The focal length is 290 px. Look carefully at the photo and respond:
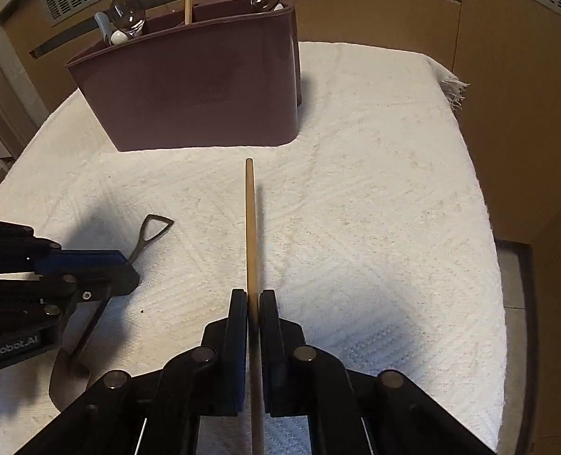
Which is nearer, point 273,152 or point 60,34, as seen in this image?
point 273,152

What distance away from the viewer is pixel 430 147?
18.2 centimetres

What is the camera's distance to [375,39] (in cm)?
29.7

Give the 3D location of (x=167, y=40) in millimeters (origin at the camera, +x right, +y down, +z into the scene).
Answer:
(-64, -110, 131)

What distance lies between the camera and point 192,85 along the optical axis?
159 millimetres

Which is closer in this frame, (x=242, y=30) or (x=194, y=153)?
(x=242, y=30)

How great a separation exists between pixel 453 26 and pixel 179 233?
39.2cm

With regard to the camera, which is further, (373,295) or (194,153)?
(194,153)

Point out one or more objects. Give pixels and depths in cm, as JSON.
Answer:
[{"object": "caddy", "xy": [198, 94], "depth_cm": 16.5}, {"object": "chopstick", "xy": [251, 225], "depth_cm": 14.7}, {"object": "cloth", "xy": [392, 197], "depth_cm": 16.0}]

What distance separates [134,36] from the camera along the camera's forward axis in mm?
172

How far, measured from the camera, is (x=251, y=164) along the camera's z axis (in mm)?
170

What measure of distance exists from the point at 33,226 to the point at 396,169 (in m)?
0.305

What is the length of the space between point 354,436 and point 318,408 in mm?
12

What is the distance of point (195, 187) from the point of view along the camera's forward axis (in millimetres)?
181

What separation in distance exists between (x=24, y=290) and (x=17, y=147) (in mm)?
709

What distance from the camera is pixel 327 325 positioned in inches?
4.83

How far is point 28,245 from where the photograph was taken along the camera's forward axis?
106 millimetres

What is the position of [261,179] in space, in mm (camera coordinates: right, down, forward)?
(-12, -30, 179)
